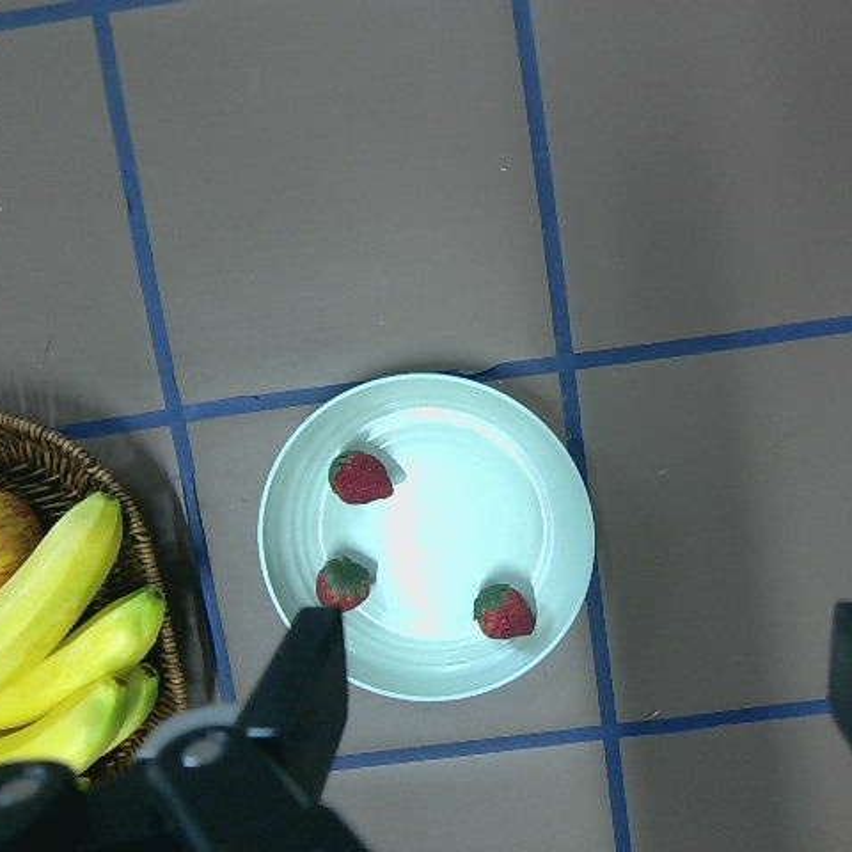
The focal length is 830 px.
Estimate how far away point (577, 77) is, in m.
0.464
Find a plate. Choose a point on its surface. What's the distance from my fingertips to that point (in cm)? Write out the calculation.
Where the fingertips would meet: pixel (586, 624), depth: about 15.9 cm
Plate: pixel (460, 478), depth: about 49.6 cm
Forward = object depth - fingertip depth = 49.6 - 15.9 = 33.7 cm
Right of the fingertips: about -5.1 cm
Down from the fingertips: about -0.5 cm
Total distance = sqrt(forward^2 + right^2 + down^2) = sqrt(33.7^2 + (-5.1)^2 + (-0.5)^2) = 34.1 cm
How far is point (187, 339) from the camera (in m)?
0.490
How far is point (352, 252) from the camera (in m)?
0.481
